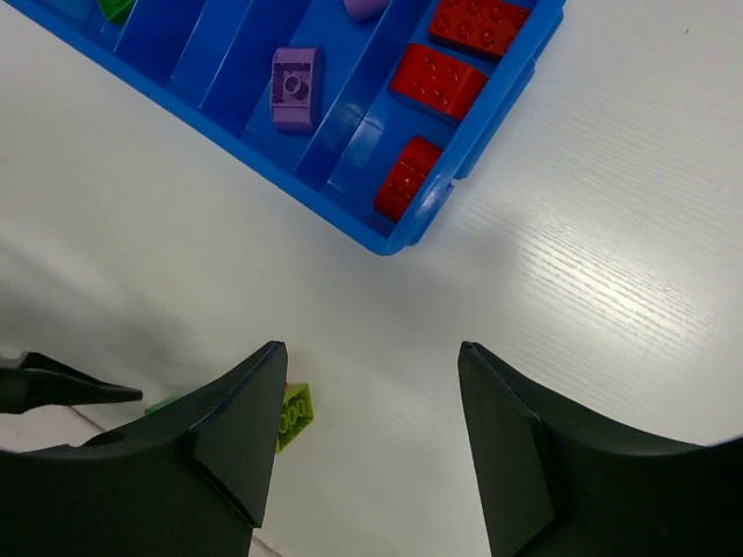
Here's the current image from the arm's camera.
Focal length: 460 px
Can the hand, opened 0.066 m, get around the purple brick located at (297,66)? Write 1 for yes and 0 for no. 1
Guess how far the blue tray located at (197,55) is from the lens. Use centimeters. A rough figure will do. 37
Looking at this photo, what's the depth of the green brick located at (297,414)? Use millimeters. 355
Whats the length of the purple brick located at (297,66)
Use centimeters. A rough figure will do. 6
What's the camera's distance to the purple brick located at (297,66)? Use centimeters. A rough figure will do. 33
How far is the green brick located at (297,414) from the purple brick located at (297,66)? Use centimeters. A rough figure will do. 26
